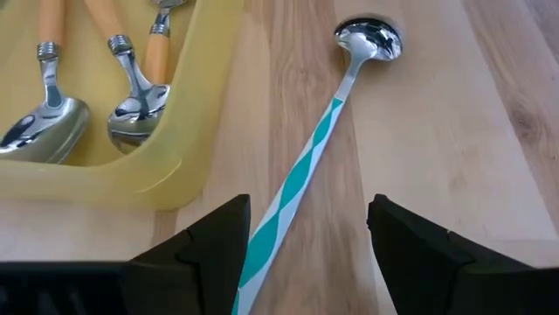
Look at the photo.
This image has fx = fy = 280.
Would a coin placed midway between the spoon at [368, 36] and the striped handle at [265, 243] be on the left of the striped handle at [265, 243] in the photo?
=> No.
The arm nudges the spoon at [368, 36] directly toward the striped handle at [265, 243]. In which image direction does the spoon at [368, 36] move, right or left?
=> Left.
